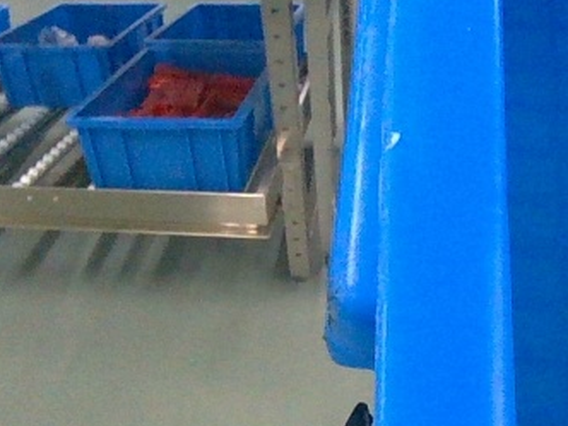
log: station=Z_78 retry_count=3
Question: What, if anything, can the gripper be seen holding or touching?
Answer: It can't be clearly seen holding anything, though a large blue surface is very close to the camera.

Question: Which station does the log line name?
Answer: Station Z_78

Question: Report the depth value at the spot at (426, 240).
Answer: 7.6cm

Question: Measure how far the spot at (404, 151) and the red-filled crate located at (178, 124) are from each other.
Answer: 130.9cm

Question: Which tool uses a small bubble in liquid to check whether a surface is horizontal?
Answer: A spirit level

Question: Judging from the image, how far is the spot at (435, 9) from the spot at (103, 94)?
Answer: 154.7cm

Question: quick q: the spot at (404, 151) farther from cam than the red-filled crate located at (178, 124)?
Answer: No

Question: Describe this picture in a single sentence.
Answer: A large, blurry blue object fills the right side up close, while blue plastic bins, one with red items inside, sit on a metal roller rack above a greyish floor.

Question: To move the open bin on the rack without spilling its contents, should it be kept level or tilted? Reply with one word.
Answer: Level

